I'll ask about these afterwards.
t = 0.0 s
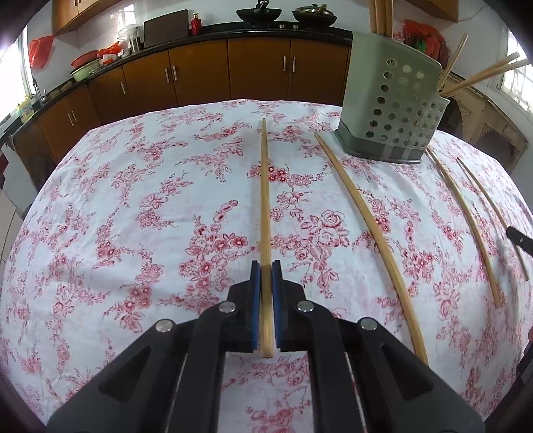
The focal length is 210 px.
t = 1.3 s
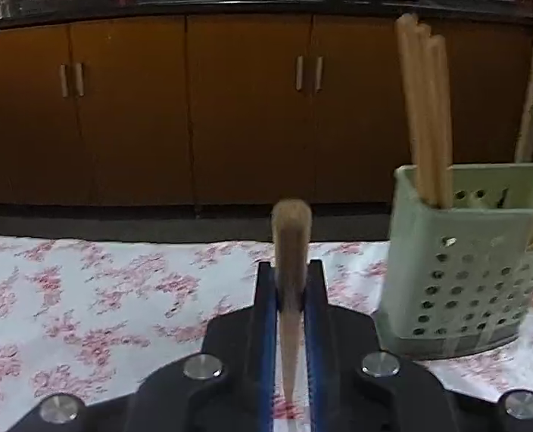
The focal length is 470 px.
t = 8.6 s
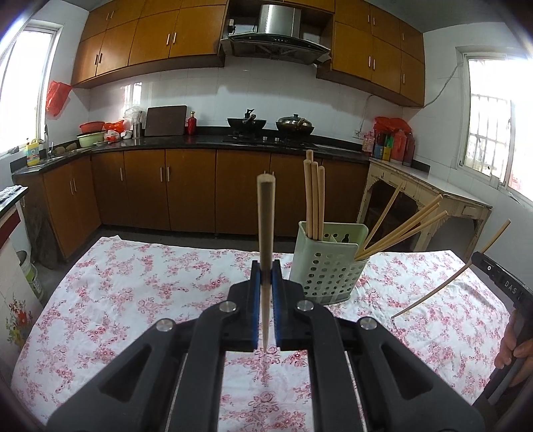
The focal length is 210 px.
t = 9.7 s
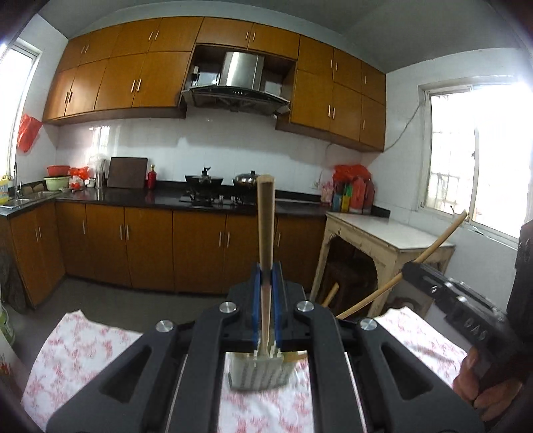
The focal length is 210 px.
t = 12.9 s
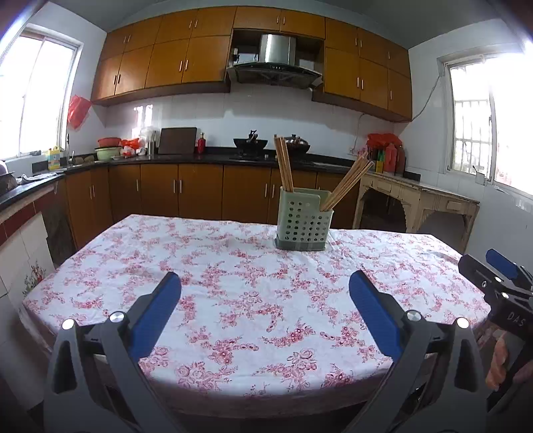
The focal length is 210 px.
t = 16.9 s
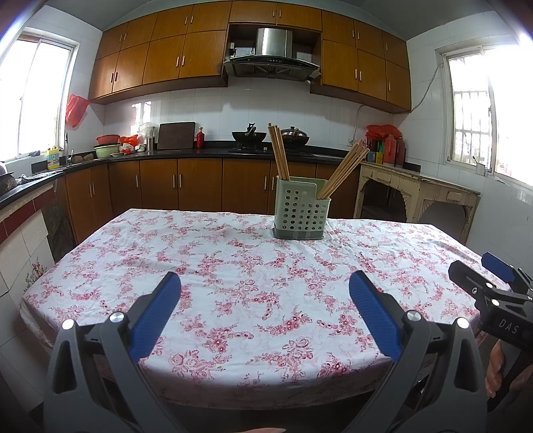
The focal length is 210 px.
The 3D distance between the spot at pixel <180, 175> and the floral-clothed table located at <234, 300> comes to 59 inches.
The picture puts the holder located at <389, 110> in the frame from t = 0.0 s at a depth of 6 inches.
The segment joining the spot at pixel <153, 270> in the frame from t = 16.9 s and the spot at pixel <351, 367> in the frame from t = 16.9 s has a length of 14 inches.
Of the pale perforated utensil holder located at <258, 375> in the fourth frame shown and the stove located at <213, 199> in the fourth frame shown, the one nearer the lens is the pale perforated utensil holder.
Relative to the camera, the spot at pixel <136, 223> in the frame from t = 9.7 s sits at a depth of 49 inches.
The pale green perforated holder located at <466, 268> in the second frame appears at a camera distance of 12 inches.
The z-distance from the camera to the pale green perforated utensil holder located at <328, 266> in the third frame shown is 12 inches.
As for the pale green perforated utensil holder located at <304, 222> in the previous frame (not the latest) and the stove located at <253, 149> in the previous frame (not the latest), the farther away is the stove.
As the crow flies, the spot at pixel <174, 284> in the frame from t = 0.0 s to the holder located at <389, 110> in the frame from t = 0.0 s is 10 inches.
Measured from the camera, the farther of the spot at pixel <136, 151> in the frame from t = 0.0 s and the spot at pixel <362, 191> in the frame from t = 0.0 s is the spot at pixel <136, 151> in the frame from t = 0.0 s.
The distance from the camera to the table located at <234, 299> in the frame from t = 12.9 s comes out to 12 inches.
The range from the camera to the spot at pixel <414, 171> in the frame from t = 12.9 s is 68 inches.
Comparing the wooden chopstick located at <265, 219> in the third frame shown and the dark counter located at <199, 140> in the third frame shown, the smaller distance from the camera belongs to the wooden chopstick.
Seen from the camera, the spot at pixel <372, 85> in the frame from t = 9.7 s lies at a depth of 65 inches.
